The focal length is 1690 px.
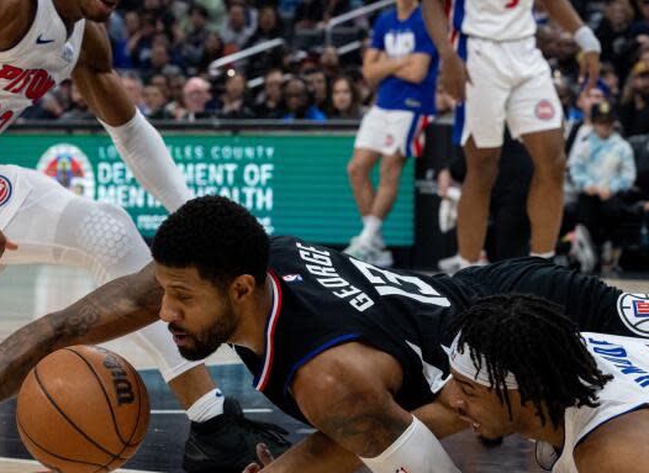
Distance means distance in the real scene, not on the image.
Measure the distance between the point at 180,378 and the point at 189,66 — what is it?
14684 mm

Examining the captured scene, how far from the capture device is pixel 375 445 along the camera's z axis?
12.5 feet

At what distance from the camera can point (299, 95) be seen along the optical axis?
49.5 feet

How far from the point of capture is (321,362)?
385 centimetres

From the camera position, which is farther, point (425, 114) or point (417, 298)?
point (425, 114)

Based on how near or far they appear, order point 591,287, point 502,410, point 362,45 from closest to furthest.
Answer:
point 502,410 < point 591,287 < point 362,45

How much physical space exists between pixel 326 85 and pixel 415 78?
2.77 m

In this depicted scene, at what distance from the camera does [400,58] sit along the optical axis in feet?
41.6

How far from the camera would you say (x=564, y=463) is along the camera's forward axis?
12.6 ft

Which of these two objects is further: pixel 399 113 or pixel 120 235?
pixel 399 113

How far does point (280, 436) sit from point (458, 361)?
1.49 meters

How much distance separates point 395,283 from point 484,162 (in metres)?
4.90

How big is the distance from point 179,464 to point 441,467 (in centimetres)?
133

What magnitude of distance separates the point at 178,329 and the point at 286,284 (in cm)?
33

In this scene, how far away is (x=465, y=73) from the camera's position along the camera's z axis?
892cm

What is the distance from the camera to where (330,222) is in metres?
14.4

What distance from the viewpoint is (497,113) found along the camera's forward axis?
898 centimetres

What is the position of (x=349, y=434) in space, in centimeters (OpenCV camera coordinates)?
(6, 45, 380)

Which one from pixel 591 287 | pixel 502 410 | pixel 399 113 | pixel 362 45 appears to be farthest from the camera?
pixel 362 45

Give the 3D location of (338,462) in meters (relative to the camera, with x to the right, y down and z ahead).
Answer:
(0.03, 0.53, 3.98)

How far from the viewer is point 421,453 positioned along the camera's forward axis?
12.8 ft

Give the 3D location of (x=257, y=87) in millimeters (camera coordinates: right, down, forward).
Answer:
(-734, -1628, 18429)

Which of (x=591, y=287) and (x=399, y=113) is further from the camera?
(x=399, y=113)
